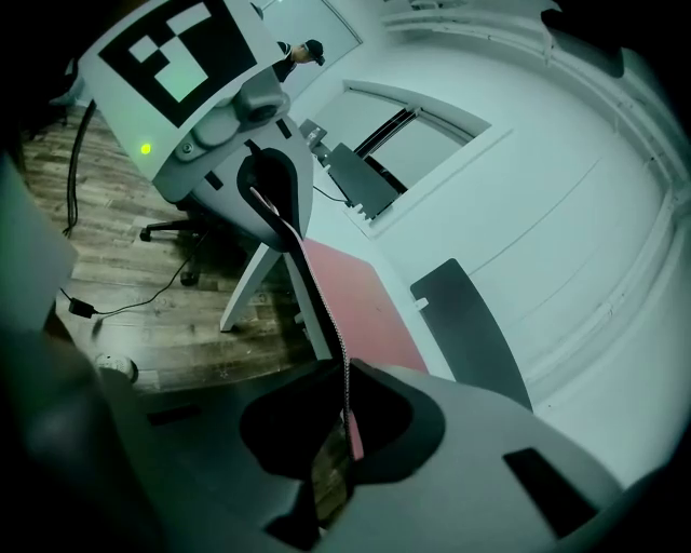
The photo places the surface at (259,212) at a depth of 108 millimetres.
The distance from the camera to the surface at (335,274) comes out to 336 millimetres.
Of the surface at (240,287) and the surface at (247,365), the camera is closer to the surface at (240,287).
